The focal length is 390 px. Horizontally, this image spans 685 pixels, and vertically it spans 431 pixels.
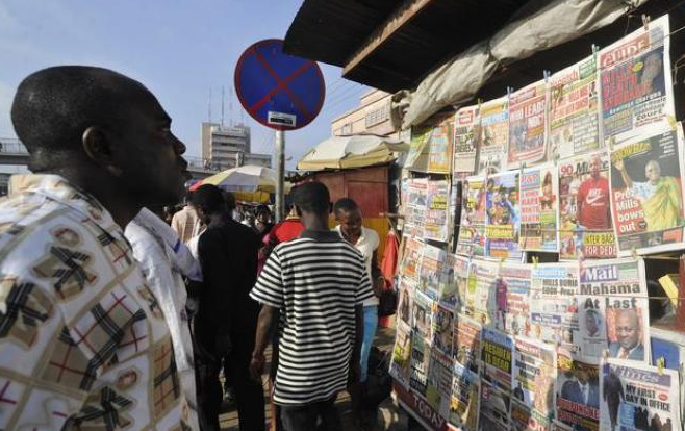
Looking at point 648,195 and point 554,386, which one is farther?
point 554,386

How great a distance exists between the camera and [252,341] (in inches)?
121

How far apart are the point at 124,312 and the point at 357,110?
18140mm

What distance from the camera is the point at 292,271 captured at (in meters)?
2.15

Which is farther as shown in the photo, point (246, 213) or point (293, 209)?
point (246, 213)

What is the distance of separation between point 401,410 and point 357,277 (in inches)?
75.3

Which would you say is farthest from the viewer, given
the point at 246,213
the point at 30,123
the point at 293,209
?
the point at 246,213

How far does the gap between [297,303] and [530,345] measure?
1.25 metres

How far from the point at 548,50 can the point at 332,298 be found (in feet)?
6.06

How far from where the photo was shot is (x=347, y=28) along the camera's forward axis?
2.86 meters

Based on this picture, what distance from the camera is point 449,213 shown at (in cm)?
268

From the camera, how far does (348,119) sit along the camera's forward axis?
19.1m

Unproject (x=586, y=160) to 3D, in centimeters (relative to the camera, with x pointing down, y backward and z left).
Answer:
(-25, -177, -112)

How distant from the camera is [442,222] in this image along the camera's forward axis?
8.99ft

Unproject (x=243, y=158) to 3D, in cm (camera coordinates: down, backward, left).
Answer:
(-254, -1745, 444)

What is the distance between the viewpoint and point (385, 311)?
10.9 feet

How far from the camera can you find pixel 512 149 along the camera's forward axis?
2.19 metres

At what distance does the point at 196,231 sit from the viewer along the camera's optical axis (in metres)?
4.72

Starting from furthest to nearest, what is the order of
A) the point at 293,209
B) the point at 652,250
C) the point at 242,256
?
the point at 293,209
the point at 242,256
the point at 652,250

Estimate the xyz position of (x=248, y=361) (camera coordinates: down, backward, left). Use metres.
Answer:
(1.14, -3.04, 0.73)

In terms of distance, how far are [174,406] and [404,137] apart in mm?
4062

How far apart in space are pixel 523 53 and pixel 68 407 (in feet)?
7.47
